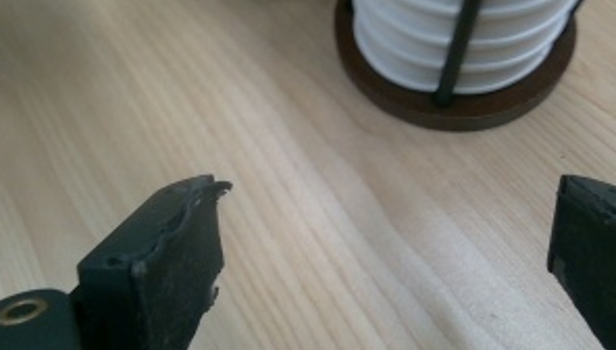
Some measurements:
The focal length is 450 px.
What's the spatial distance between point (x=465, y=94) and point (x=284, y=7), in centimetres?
10.3 cm
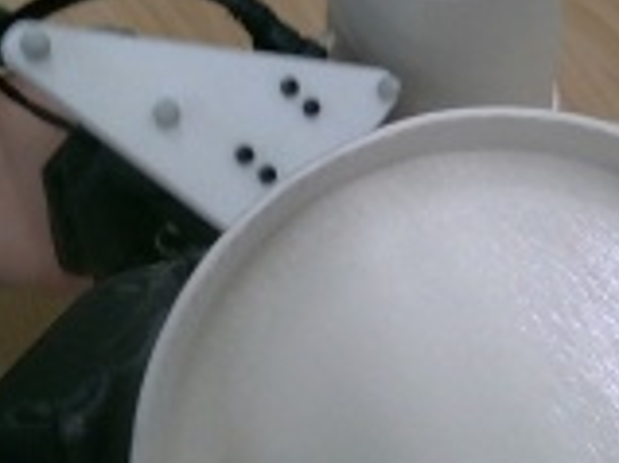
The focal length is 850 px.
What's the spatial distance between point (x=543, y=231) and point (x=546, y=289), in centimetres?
0.6 cm
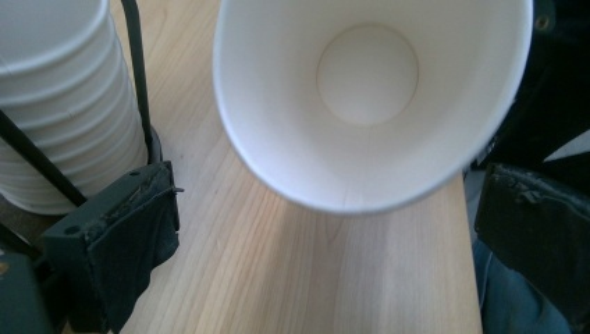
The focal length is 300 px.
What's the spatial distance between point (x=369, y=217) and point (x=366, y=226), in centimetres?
0.9 cm
